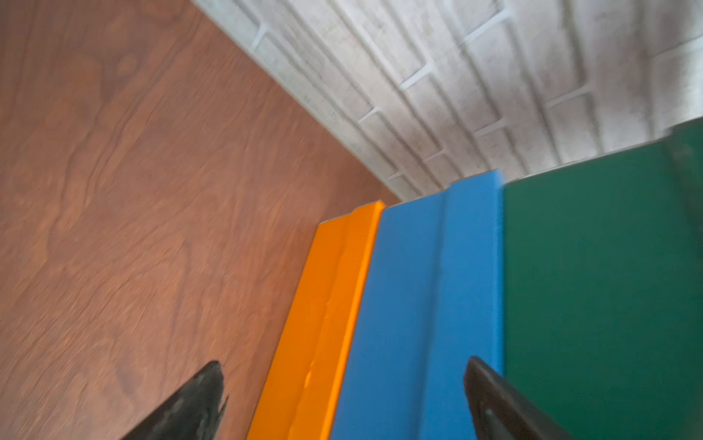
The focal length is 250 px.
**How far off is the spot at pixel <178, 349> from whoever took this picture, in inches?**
approx. 9.2 in

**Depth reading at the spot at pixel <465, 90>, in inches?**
approx. 13.4 in

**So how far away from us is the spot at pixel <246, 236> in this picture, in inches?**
approx. 11.5 in

